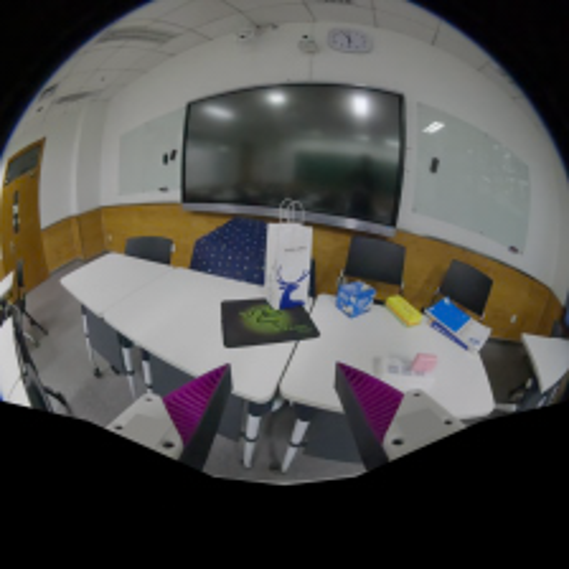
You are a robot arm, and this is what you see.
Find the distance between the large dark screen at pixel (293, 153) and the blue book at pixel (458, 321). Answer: 59.5 in
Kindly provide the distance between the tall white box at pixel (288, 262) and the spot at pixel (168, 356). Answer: 18.4 in
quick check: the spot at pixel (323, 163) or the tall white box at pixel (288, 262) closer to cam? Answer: the tall white box at pixel (288, 262)
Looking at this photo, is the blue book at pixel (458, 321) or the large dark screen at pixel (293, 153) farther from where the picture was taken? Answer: the large dark screen
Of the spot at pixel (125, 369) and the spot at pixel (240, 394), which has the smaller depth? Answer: the spot at pixel (240, 394)
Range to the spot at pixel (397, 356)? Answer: 23.3 in
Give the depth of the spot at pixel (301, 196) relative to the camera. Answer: 63.3 in
